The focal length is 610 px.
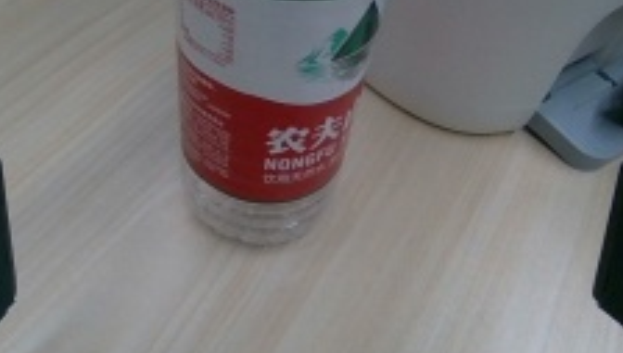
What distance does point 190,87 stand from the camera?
18.8 centimetres

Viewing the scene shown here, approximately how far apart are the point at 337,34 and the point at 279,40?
0.052 ft

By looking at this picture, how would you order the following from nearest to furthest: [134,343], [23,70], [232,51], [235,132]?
[232,51] < [235,132] < [134,343] < [23,70]

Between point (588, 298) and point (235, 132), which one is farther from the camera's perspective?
point (588, 298)

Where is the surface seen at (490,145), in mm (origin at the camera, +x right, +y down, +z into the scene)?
(84, -15, 294)

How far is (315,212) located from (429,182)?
6.4 cm

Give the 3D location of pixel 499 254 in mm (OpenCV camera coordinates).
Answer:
(75, 31, 256)

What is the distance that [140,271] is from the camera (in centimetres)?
23.2

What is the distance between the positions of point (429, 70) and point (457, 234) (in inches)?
2.88

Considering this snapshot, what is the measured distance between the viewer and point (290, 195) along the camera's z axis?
8.46 inches

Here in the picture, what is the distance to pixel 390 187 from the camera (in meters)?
0.272

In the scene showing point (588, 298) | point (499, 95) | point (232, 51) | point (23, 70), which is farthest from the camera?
point (23, 70)

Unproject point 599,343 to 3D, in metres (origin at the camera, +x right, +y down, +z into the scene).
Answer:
(0.104, 0.061, 0.236)

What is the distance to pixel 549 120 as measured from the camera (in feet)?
0.943

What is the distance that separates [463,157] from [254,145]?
130 millimetres

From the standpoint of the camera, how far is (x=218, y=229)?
237 mm

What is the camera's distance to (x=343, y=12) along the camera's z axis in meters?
0.154

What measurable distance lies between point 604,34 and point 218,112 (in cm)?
20.8

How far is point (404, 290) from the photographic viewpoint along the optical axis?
24.1 cm

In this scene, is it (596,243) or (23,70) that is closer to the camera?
(596,243)

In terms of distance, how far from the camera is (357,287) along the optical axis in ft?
0.784

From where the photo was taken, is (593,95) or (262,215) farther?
(593,95)

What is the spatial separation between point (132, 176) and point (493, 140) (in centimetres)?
16.9
